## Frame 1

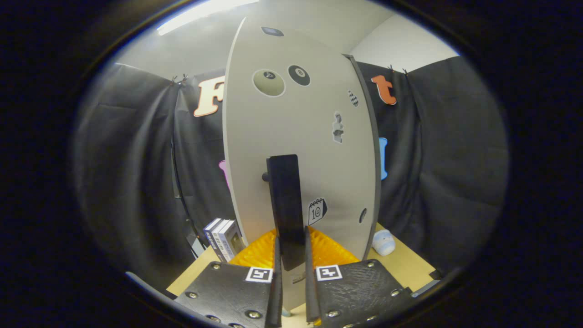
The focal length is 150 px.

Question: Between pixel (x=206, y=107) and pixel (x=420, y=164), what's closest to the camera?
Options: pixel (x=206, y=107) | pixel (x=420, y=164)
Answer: pixel (x=206, y=107)

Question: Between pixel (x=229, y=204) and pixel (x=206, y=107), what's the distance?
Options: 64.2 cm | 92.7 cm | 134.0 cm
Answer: 64.2 cm

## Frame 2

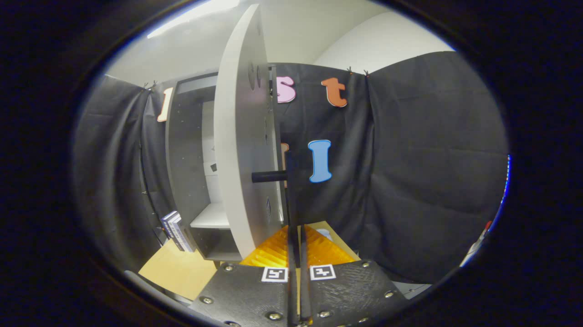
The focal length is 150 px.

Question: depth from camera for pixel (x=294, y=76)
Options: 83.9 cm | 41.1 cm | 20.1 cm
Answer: 83.9 cm

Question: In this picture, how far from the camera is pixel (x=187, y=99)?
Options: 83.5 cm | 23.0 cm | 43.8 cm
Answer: 43.8 cm

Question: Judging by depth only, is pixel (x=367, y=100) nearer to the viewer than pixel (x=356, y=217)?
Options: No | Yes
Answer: Yes

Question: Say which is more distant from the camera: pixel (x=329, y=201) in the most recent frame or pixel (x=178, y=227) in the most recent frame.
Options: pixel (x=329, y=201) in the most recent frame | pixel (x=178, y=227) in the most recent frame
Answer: pixel (x=329, y=201) in the most recent frame

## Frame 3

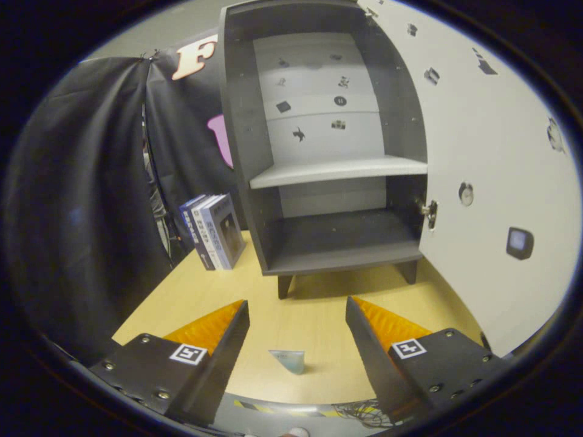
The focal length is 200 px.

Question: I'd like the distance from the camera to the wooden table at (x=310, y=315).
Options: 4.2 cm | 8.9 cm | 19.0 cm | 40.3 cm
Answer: 40.3 cm

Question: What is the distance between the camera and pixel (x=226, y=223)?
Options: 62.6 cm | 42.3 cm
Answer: 62.6 cm

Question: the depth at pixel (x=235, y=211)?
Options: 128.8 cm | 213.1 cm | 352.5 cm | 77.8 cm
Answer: 77.8 cm

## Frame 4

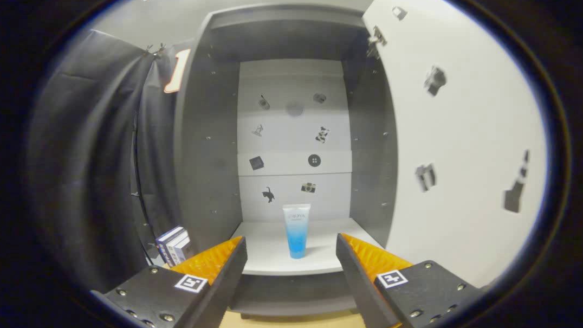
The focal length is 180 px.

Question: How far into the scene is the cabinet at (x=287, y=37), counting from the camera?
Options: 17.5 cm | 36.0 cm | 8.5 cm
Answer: 36.0 cm

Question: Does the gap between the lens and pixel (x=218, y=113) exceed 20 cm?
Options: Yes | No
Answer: Yes

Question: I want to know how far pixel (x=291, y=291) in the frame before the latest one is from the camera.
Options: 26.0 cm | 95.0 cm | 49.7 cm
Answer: 49.7 cm

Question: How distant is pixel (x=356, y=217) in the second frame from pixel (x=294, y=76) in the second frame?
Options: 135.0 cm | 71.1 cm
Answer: 135.0 cm

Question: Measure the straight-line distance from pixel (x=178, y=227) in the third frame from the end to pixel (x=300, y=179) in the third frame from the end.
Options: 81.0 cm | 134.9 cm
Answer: 81.0 cm

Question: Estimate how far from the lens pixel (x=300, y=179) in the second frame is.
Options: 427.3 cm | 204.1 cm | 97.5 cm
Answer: 97.5 cm

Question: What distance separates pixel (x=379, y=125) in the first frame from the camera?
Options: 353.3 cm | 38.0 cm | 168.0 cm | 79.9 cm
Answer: 79.9 cm

